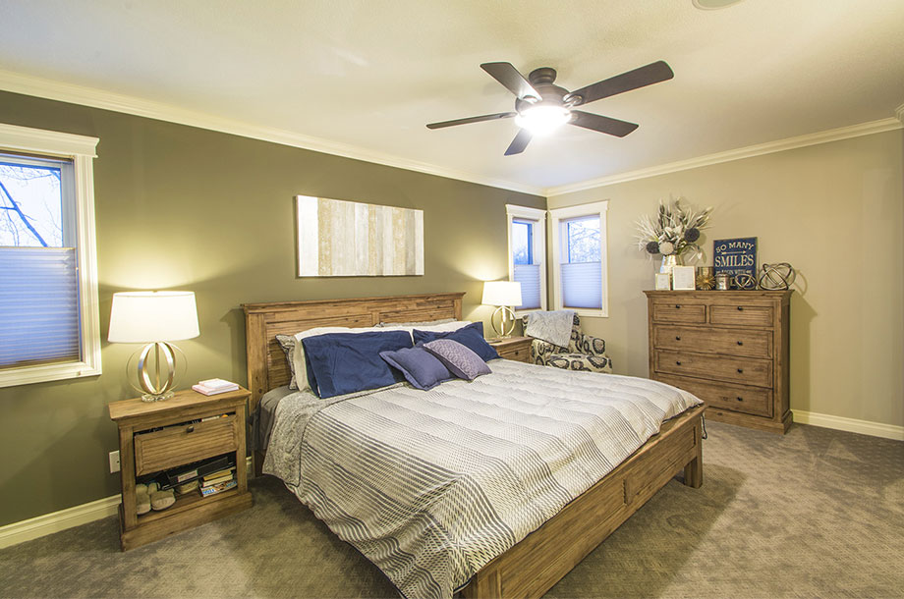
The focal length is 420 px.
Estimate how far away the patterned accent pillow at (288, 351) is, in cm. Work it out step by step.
Endpoints: (281, 334), (296, 389)
Real size ≈ 42.2 cm
Apparent size = √((296 − 281)² + (389 − 334)²) = 57 px
Distance from the camera = focal length × real size / apparent size = 420 × 42.2 / 57 = 310.9 cm
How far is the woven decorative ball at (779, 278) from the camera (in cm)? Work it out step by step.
Endpoints: (758, 275), (796, 275)
Real size ≈ 35.9 cm
Apparent size = 796 − 758 = 38 px
Distance from the camera = focal length × real size / apparent size = 420 × 35.9 / 38 = 396.8 cm
